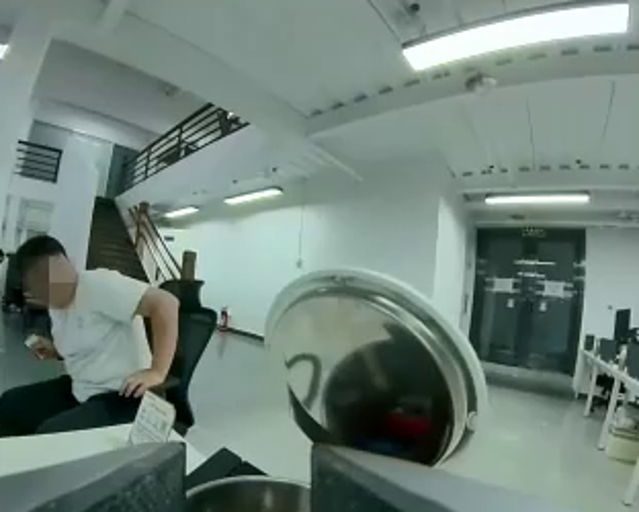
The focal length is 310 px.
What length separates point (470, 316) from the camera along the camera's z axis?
5009mm

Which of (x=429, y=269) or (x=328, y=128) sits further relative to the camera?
(x=429, y=269)

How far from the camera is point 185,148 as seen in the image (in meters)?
5.128

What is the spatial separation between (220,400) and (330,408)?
10.126ft

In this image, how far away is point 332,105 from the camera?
2859mm

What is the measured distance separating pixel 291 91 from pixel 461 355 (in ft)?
9.728

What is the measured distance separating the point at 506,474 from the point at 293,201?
4.195 m

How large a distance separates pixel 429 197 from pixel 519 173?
1.342 meters

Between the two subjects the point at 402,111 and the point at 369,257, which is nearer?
the point at 402,111

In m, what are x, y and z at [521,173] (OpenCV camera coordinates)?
(2.560, -1.071, 3.702)

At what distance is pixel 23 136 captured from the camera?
504.6cm

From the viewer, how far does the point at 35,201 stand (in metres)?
4.937

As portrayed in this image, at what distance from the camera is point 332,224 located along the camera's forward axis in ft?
14.097

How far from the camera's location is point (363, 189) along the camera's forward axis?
407.8cm

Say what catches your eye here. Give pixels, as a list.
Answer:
- lid [373, 365]

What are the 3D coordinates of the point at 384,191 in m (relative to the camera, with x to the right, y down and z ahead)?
(0.808, -0.803, 3.904)

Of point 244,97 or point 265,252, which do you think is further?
point 265,252

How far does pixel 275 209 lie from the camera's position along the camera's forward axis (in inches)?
195.80
